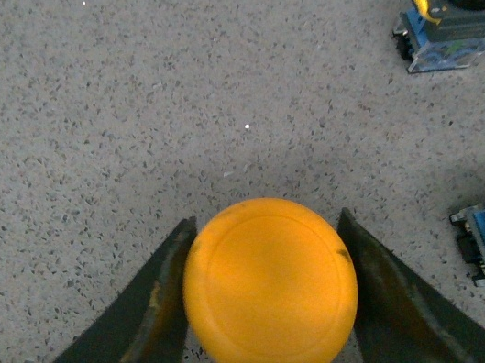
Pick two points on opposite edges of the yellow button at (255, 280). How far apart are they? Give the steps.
True size ≈ 3.7 cm
Opposite edges: (183, 280), (357, 280)
Size in pixels = 357 − 183 = 174 px
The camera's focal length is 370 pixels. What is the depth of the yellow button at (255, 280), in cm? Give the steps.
Distance from the camera = focal length × true size / size in pixels = 370 × 3.7 / 174 = 7.9 cm
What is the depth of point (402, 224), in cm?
15.8
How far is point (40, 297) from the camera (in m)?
0.149
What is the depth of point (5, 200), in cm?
16.8
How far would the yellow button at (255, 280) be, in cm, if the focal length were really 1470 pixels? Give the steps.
Distance from the camera = focal length × true size / size in pixels = 1470 × 3.7 / 174 = 31.3 cm
